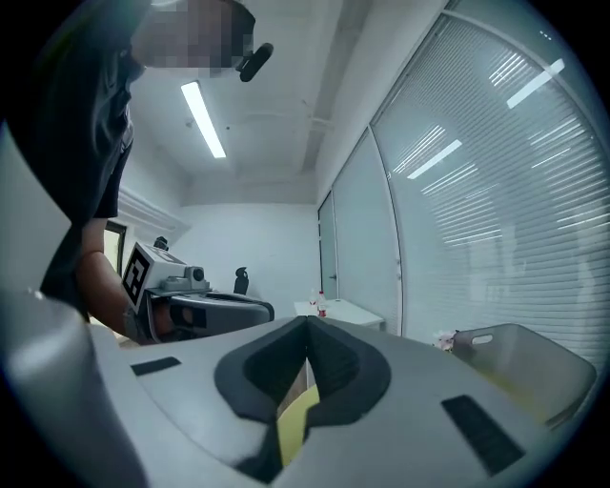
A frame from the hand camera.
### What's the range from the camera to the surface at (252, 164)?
2.9 metres.

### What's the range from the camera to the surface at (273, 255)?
2.7 metres.

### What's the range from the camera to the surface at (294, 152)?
2.6 metres.

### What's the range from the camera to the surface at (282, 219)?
2.9 metres.

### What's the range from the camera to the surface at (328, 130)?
2.0 metres.

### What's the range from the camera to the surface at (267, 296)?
2.6 metres.

